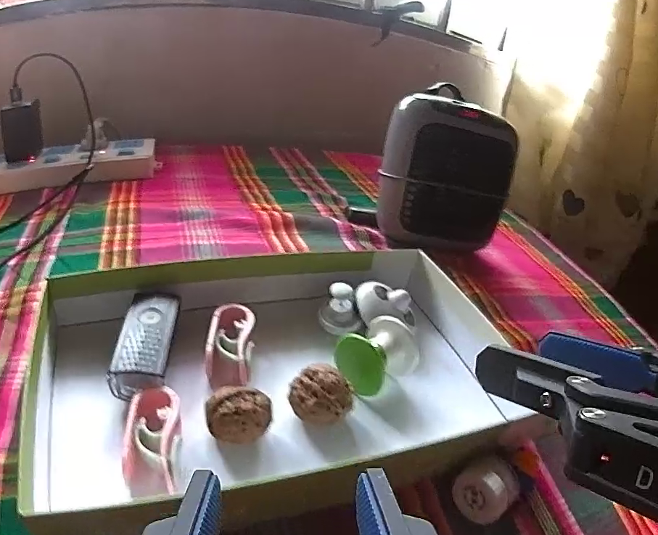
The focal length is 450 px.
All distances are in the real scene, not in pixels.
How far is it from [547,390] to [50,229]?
0.37 meters

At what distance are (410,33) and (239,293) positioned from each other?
573 millimetres

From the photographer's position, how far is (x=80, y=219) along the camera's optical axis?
34.1 centimetres

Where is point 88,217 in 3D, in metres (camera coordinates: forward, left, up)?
(0.343, 0.201, 0.051)

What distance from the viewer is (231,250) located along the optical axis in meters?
0.33

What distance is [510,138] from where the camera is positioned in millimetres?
354

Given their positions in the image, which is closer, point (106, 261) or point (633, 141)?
point (106, 261)

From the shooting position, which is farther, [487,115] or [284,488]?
[487,115]

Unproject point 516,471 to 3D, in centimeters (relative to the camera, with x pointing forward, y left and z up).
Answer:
(17.9, -8.9, -8.9)

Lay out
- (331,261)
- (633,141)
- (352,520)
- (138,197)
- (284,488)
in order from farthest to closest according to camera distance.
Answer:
(633,141)
(138,197)
(331,261)
(352,520)
(284,488)

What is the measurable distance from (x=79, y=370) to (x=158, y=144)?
419mm

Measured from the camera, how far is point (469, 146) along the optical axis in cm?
35.0

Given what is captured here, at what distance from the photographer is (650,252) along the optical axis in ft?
2.90

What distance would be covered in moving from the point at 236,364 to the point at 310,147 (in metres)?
0.47

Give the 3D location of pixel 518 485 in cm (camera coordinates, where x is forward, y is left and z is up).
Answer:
(16.9, -8.7, -9.1)

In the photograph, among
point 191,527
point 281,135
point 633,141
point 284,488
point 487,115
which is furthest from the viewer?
point 633,141

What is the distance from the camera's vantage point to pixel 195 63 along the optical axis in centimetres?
54.6

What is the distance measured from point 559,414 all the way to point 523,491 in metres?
0.08

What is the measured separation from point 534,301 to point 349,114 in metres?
0.42

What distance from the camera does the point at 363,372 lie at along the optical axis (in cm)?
21.7

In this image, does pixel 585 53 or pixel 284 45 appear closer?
pixel 284 45

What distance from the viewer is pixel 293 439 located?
0.19 meters

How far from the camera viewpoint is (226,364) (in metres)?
0.21
